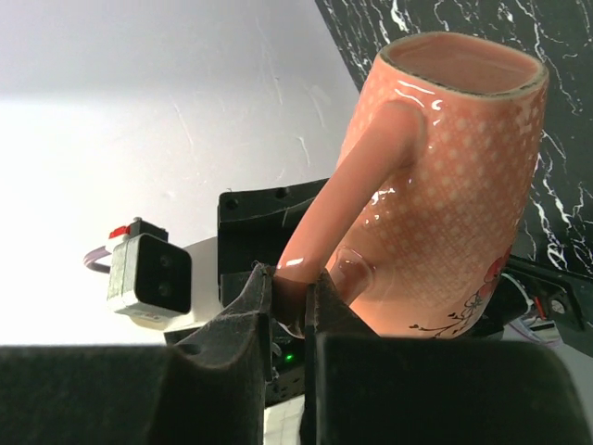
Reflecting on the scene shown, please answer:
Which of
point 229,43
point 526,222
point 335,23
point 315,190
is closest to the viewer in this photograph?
point 315,190

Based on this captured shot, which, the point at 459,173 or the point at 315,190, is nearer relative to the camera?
the point at 459,173

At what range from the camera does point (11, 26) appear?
713 millimetres

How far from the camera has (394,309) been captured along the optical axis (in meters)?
0.159

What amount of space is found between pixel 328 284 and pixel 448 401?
8.8 cm

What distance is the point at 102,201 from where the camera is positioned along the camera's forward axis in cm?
76.2

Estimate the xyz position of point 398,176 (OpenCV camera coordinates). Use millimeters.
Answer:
(33, -15, 128)

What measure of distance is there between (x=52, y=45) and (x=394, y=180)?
0.807m

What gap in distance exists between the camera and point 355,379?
31mm

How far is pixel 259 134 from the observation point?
0.782m

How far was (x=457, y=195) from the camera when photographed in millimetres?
126

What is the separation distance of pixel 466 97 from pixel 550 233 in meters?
0.410

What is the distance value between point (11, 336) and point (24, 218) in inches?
8.86

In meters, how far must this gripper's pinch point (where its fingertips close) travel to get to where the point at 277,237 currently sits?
0.106

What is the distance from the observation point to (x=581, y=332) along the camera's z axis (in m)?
0.479

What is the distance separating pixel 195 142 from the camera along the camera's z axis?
77.0 cm

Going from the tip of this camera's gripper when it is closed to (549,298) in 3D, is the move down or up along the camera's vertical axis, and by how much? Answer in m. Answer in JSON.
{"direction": "down", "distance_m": 0.079}

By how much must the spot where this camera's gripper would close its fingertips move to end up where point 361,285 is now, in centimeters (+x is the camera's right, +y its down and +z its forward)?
(2.5, 0.5, 0.3)

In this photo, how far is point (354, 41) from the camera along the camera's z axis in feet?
2.214

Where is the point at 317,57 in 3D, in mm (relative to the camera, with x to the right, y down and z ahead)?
(42, -318, 778)

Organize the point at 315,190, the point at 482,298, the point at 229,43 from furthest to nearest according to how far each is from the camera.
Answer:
the point at 229,43 → the point at 315,190 → the point at 482,298

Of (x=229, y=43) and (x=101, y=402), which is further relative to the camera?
(x=229, y=43)

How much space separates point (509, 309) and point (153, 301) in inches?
19.33

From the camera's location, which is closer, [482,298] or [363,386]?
[363,386]

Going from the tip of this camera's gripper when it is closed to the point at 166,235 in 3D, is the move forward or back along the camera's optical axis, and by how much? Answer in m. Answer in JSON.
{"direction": "forward", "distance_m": 0.104}

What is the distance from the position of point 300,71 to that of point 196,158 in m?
0.259

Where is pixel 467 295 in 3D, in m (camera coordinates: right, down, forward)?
(0.067, 0.029, 0.154)
